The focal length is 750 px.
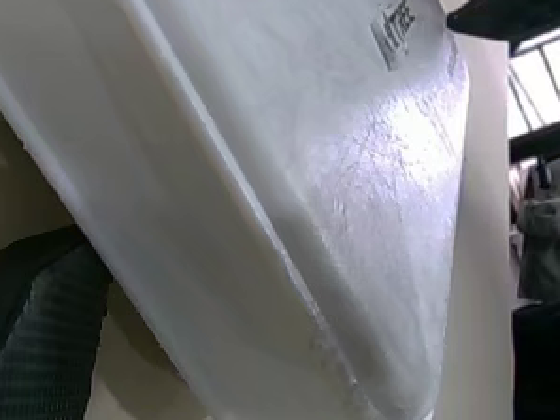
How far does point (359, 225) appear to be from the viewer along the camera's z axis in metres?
0.092

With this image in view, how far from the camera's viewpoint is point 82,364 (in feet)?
0.279

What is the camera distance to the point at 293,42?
99mm

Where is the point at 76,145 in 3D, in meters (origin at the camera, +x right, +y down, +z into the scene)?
(-0.022, -0.007, 0.082)

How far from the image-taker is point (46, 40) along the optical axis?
0.079 metres

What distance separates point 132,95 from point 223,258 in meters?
0.020

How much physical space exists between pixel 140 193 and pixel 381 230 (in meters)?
0.034

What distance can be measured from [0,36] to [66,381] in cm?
3.8

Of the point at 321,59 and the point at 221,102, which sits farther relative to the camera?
the point at 321,59

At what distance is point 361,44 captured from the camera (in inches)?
4.94

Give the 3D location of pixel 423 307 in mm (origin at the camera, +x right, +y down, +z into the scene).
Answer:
(20, 13, 102)

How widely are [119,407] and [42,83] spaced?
0.046 metres

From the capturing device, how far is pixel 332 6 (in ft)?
0.399

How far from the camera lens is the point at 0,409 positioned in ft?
0.216

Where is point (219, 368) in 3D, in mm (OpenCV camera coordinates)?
(-7, 19, 89)

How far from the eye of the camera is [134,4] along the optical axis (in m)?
0.073

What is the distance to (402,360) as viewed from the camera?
0.088m

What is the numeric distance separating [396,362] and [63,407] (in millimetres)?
37
